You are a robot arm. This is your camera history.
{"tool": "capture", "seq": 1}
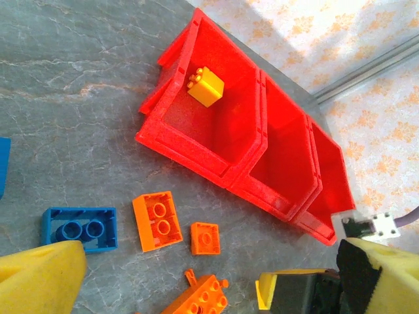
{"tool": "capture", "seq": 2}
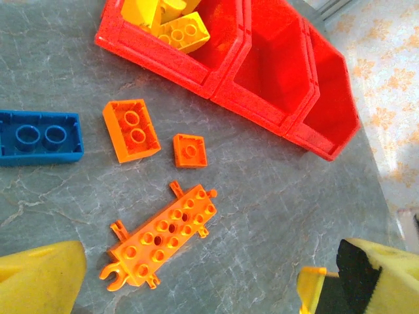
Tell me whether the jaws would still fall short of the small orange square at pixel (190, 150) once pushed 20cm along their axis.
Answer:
no
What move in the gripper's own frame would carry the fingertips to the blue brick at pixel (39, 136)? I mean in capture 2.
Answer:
About 11.2cm left, 1.1cm up and 8.7cm forward.
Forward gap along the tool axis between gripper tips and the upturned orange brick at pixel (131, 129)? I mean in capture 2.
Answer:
13.5cm more.
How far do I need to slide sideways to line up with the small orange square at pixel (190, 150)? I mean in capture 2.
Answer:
It's 1.9cm left.
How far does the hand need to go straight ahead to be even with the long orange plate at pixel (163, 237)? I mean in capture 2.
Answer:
8.7cm more.
